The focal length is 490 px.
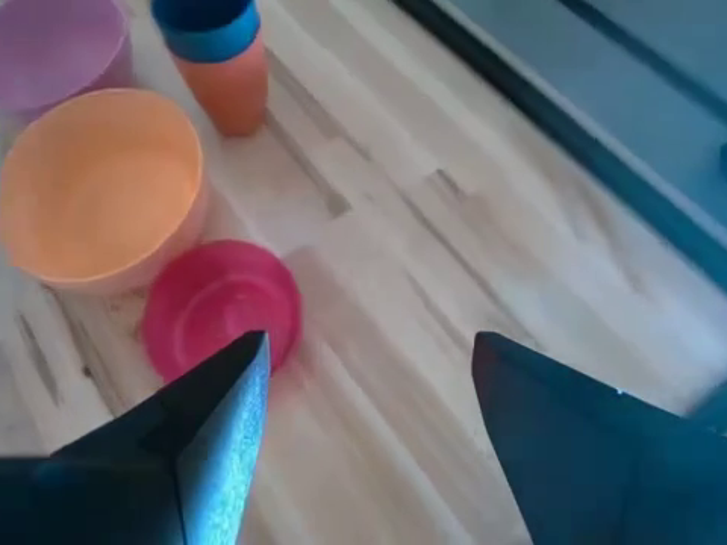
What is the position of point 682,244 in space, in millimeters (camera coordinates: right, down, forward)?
(257, -23, 415)

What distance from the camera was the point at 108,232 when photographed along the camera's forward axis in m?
0.416

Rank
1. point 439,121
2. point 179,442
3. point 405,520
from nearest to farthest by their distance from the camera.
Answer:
1. point 179,442
2. point 405,520
3. point 439,121

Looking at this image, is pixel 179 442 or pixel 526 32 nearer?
pixel 179 442

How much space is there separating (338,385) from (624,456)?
0.322 meters

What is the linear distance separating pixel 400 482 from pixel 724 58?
1766 millimetres

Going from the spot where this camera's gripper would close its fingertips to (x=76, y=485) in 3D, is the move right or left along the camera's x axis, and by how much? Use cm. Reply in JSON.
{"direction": "left", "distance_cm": 2.4}

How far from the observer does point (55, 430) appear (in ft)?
1.177

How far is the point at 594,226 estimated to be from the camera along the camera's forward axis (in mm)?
426

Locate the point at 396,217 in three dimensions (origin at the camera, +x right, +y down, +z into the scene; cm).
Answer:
(2.7, -4.8, 42.9)

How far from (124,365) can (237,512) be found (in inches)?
13.52

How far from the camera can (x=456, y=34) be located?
496 millimetres

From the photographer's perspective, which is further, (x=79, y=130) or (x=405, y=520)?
(x=79, y=130)

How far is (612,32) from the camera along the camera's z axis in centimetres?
159.1

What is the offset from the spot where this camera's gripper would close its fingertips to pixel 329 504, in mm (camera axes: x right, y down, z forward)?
(-27, 145, 234)

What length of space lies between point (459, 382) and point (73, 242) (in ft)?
1.118

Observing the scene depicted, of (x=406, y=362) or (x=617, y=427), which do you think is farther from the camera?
(x=406, y=362)

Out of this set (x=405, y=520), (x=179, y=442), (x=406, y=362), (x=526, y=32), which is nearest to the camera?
(x=179, y=442)

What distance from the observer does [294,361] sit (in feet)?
1.248

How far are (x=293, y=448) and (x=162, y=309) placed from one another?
0.149 m

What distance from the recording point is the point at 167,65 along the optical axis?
19.58 inches

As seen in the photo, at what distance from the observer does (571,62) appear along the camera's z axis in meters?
1.545

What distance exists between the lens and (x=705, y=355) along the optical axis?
0.386 meters

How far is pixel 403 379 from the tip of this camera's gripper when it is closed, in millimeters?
276

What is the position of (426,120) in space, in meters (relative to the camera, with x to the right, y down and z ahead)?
(0.058, -0.143, 0.468)

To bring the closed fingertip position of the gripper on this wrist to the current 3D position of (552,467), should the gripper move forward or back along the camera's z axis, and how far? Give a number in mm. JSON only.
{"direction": "back", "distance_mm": 30}

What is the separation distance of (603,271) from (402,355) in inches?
7.03
